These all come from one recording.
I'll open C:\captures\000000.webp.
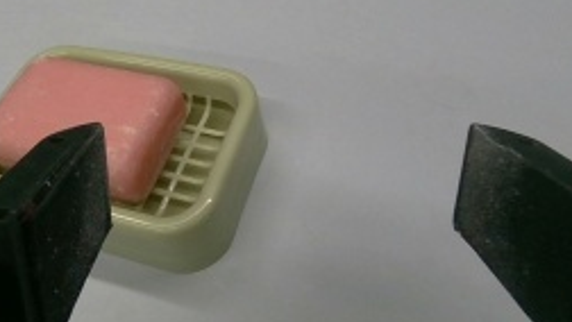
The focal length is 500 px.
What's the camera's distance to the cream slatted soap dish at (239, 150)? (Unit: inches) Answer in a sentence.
In this image, the depth of the cream slatted soap dish at (239, 150) is roughly 7.8 inches.
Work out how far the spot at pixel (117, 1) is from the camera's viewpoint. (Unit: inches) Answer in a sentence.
From the look of it, the spot at pixel (117, 1) is 12.0 inches from the camera.
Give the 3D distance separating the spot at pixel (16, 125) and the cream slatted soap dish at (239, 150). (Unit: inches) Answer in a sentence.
The spot at pixel (16, 125) and the cream slatted soap dish at (239, 150) are 3.6 inches apart.
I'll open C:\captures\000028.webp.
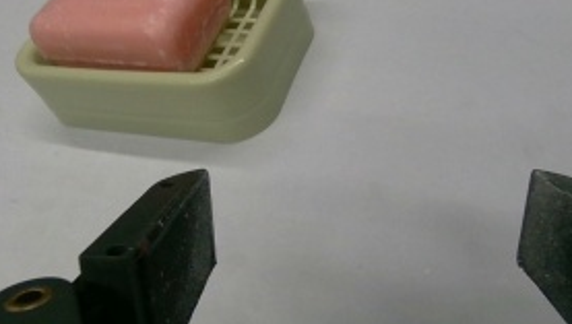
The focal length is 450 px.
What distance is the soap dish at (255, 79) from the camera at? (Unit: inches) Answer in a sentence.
The picture puts the soap dish at (255, 79) at a depth of 7.0 inches.
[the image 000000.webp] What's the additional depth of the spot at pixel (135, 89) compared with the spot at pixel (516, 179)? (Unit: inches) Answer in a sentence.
The spot at pixel (135, 89) sits deeper in the scene than the spot at pixel (516, 179), by 4.3 inches.
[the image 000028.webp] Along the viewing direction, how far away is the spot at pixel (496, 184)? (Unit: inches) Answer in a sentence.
Relative to the camera, the spot at pixel (496, 184) sits at a depth of 5.8 inches.
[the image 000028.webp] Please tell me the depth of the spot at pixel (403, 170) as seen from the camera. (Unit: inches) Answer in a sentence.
The camera depth at the spot at pixel (403, 170) is 6.4 inches.
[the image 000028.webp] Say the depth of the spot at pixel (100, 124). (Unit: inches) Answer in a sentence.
The distance from the camera to the spot at pixel (100, 124) is 8.5 inches.
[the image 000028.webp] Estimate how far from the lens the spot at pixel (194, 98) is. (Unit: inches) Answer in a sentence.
From the lens, the spot at pixel (194, 98) is about 7.0 inches away.
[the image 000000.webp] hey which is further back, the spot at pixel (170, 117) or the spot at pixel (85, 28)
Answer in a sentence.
As for the spot at pixel (170, 117) and the spot at pixel (85, 28), the farther away is the spot at pixel (85, 28).
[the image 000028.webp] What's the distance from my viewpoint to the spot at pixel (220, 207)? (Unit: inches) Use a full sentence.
The distance from the camera to the spot at pixel (220, 207) comes out to 6.9 inches.
